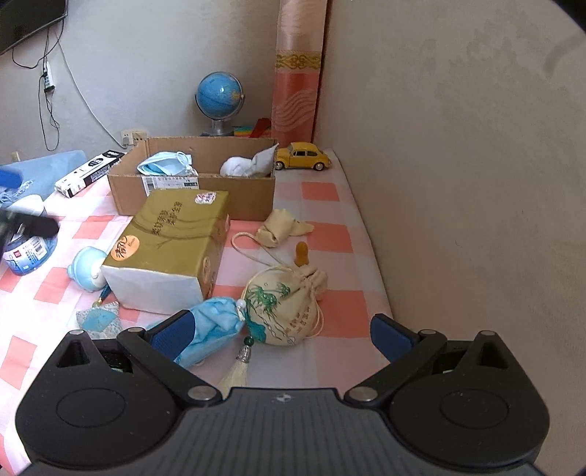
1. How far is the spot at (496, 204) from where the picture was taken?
129 mm
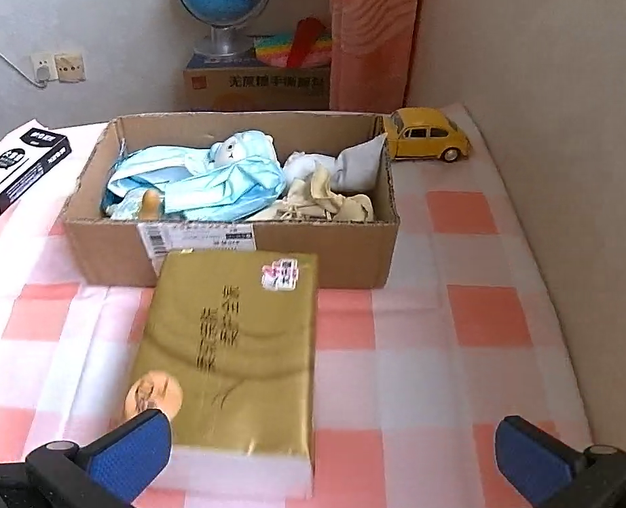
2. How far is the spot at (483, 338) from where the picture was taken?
329 mm
